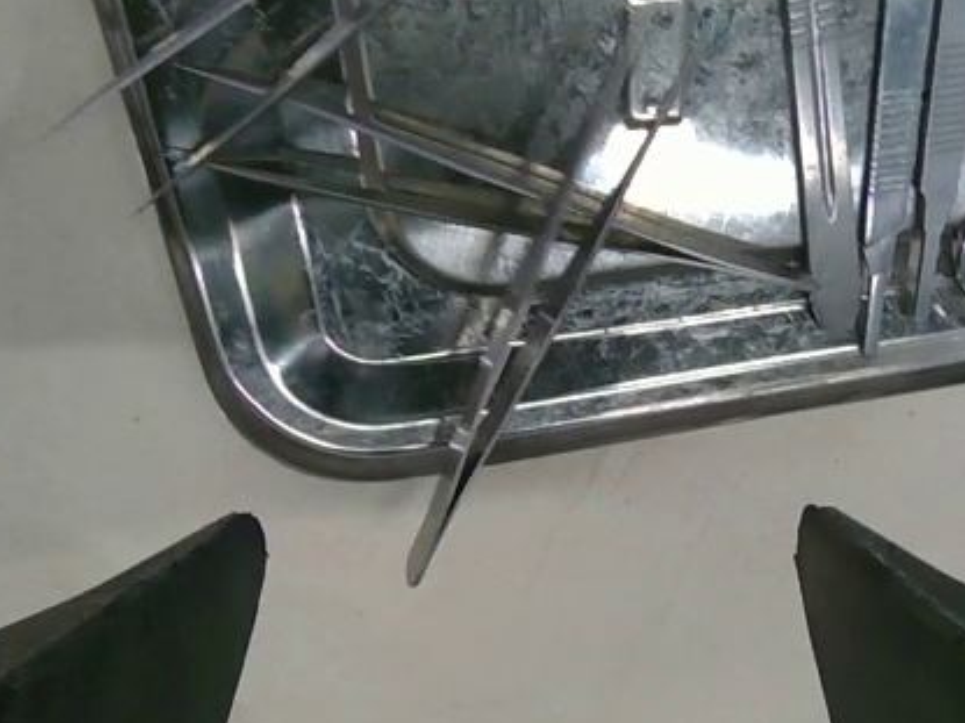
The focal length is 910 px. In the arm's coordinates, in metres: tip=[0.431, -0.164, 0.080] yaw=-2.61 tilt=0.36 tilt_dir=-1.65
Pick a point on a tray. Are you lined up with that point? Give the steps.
Tray: at (338, 312)
Going straight down, the gripper lands at: (482, 341)
Offset right in the image ≈ -0.029 m
Offset up in the image ≈ 0.010 m
Image right, in the arm's axes = (cos(yaw), sin(yaw)) = (cos(-2.61), sin(-2.61)) = (-0.862, -0.507)
Image up, in the arm's axes = (-sin(yaw), cos(yaw)) = (0.507, -0.862)
Move = offset right × image right + offset up × image up = -0.029 × (-0.862, -0.507) + 0.010 × (0.507, -0.862) = (0.030, 0.006) m
Goal = tip + move = (0.431, -0.164) + (0.030, 0.006) = (0.461, -0.158) m
Length of the move = √(0.030² + 0.006²) = 0.031 m
Lined up (within 0.02 m)? 0.031 ≥ 0.02, so no
